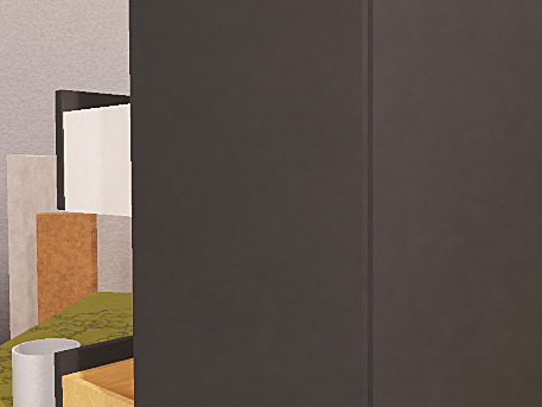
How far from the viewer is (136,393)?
1.757 ft

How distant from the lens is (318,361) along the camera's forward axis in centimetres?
40.6

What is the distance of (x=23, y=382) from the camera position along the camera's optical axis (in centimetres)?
80.7

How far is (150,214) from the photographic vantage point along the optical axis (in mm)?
514

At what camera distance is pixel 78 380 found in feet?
2.091

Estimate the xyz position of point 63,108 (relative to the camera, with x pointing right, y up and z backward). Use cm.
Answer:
(-20.2, 9.2, -62.8)

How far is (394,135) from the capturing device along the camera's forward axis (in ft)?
1.299

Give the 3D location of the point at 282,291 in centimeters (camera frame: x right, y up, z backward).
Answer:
(0.7, -5.6, -42.4)

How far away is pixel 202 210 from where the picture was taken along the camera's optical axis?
1.550ft

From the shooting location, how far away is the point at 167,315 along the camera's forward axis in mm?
504

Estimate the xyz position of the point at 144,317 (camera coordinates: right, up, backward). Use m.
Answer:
(-0.102, -0.091, -0.525)

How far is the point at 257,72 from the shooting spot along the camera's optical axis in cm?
43.0
